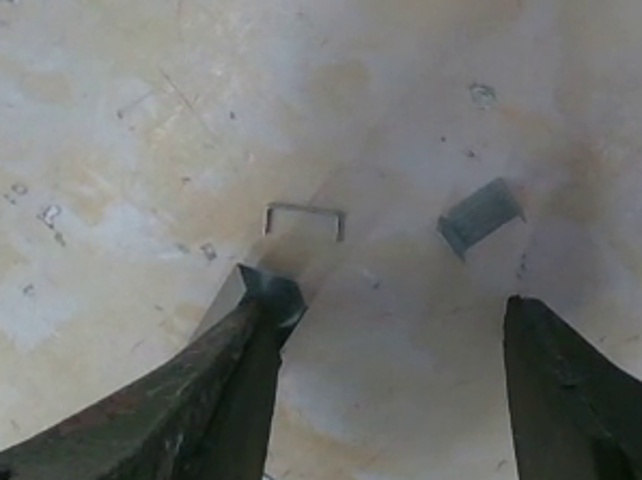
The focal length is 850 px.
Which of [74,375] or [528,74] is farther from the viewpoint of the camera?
[74,375]

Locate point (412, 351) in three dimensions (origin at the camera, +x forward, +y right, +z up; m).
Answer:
(0.155, 0.017, -0.020)

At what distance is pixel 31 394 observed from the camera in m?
0.168

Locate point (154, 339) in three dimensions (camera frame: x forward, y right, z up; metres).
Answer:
(0.160, -0.030, -0.018)

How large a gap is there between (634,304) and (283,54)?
75 millimetres

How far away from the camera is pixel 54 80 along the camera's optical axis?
144 mm

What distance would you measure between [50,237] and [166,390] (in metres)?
0.065

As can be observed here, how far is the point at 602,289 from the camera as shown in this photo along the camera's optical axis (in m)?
0.145

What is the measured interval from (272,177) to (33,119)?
1.63 inches

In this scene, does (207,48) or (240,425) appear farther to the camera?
(207,48)

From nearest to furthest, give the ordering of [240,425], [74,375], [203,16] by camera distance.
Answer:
[240,425], [203,16], [74,375]

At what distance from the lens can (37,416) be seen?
0.557 ft

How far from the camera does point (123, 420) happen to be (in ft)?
0.303

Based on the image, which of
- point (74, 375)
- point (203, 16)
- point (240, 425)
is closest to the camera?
point (240, 425)

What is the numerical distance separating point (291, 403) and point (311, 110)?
2.23 inches

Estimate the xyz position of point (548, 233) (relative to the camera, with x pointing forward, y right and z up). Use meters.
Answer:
(0.143, 0.039, 0.001)

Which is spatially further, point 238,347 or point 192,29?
point 192,29

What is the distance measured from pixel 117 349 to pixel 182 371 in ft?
0.191

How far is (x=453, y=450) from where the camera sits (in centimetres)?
16.2

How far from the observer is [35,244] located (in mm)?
156

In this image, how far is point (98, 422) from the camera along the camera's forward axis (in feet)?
0.303

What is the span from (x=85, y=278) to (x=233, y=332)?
0.150ft

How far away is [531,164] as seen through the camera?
0.139 metres
